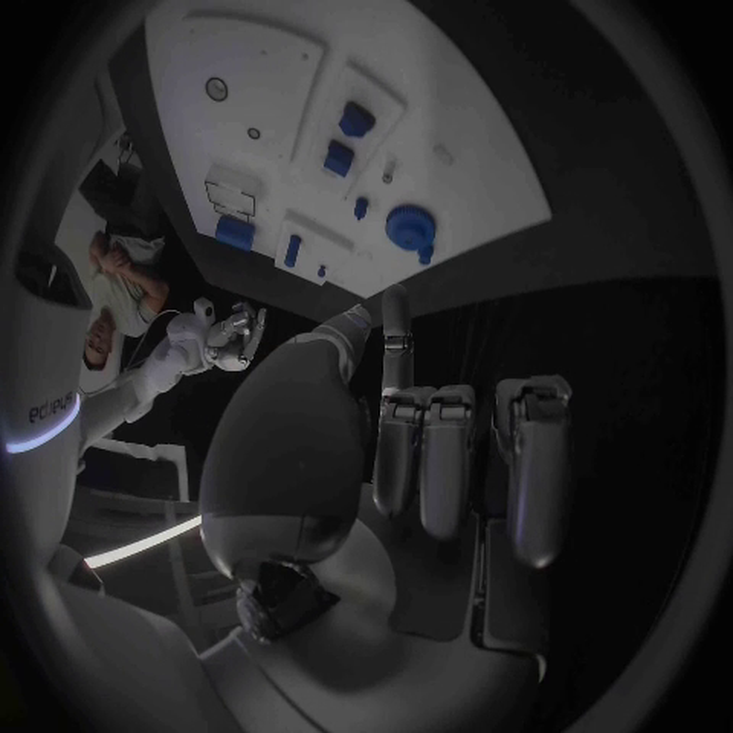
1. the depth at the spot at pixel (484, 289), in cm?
31.3cm.
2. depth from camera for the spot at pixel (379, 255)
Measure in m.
0.304m.
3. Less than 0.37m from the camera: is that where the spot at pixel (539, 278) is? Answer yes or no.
Yes.
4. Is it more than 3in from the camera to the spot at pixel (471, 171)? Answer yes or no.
Yes.
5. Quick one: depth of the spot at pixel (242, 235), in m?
0.254m.
